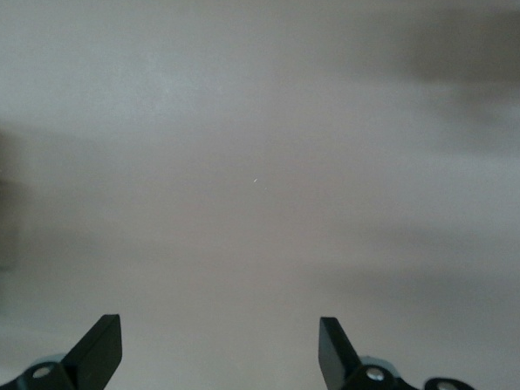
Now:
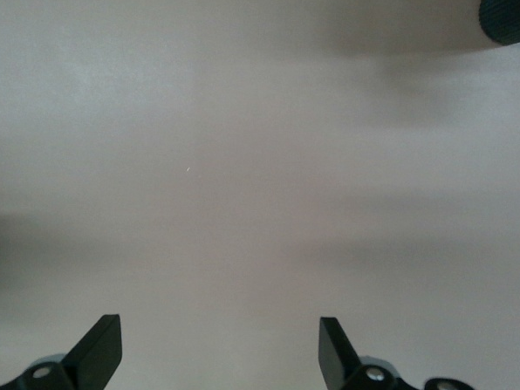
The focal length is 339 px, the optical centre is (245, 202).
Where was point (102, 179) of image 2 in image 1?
[172, 183]
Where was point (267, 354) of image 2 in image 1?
[314, 373]
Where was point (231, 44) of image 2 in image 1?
[310, 63]
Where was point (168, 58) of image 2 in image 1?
[248, 74]
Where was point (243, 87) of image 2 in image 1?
[318, 105]
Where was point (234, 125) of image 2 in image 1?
[304, 141]
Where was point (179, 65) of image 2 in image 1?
[257, 80]
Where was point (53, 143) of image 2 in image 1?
[131, 146]
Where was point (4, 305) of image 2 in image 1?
[67, 295]
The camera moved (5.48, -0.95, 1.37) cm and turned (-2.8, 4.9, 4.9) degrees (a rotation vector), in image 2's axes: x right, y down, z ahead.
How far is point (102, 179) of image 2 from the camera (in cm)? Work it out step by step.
Same point in image 1: (172, 183)
Lens distortion: small
Without the rotation = (172, 183) rotated by (2.8, -4.9, -4.9) degrees = (139, 173)
Parallax in x = 139 − 102 = 37 px
Pixels from centre = 139 − 245 = -106 px
Depth = (focal length × move right − pixels from centre × move ahead) ÷ parallax = (339 × 5.48 − (-106) × 1.37) ÷ 37 = (1857.72 − (-145.22)) ÷ 37 = 2002.94 ÷ 37 = 54.1 cm
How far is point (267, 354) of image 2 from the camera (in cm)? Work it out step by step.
Same point in image 1: (314, 373)
Lens distortion: small
Without the rotation = (314, 373) rotated by (2.8, -4.9, -4.9) degrees = (296, 345)
Parallax in x = 296 − 267 = 29 px
Pixels from centre = 296 − 245 = 51 px
Depth = (focal length × move right − pixels from centre × move ahead) ÷ parallax = (339 × 5.48 − 51 × 1.37) ÷ 29 = (1857.72 − 69.87) ÷ 29 = 1787.85 ÷ 29 = 61.6 cm
